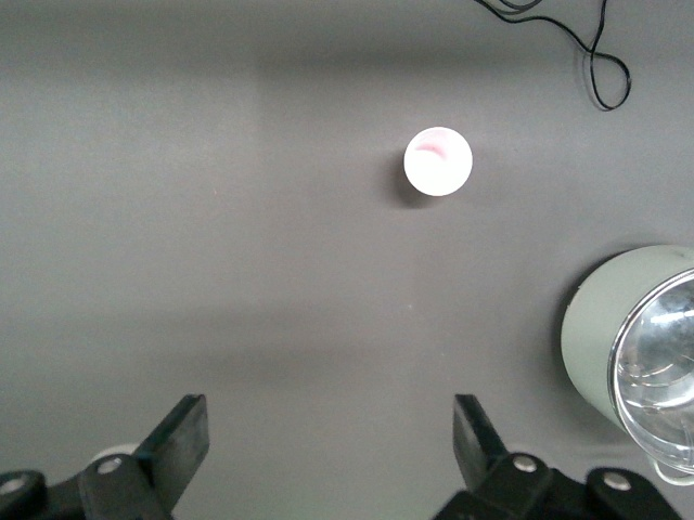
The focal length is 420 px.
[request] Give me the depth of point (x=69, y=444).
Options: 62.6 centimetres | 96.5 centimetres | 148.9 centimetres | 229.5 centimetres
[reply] 62.6 centimetres
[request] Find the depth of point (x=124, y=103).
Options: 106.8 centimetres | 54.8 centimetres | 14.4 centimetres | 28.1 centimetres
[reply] 54.8 centimetres
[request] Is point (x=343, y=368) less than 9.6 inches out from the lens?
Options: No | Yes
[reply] No
